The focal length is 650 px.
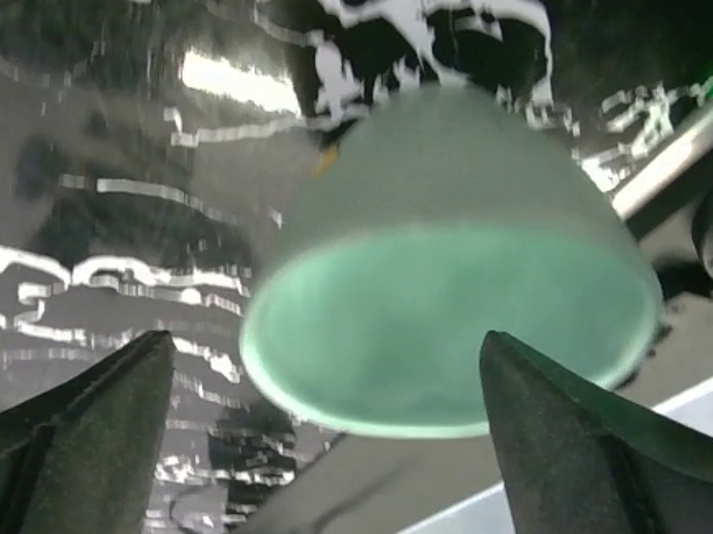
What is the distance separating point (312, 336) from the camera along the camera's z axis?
0.162 meters

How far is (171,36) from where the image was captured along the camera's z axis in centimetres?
14.3

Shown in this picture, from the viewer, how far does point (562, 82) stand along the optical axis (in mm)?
155

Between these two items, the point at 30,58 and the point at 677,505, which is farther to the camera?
the point at 30,58

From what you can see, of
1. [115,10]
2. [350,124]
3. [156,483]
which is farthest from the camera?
[156,483]

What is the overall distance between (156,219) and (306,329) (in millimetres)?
69

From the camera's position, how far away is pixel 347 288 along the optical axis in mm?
174

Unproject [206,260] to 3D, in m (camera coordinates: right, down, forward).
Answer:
(-0.051, -0.002, 0.215)

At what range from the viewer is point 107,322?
0.250 meters

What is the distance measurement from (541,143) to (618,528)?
75 millimetres

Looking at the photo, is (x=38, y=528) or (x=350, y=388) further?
(x=350, y=388)

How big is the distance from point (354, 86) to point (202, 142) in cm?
4.4

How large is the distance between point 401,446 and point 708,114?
0.810 ft

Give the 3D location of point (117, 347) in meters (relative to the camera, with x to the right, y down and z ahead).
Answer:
(-0.100, 0.034, 0.266)

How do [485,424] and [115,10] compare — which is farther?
[485,424]

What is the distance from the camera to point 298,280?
0.121 m

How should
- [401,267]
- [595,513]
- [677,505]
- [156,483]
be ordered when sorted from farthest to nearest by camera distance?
[156,483], [401,267], [595,513], [677,505]

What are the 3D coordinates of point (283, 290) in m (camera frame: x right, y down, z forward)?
(-0.014, 0.004, 0.125)

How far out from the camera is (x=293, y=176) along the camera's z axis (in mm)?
182

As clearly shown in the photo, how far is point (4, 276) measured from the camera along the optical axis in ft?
0.731

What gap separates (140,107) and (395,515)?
0.401 metres

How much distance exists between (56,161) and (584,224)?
0.464 ft

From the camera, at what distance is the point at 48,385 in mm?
297
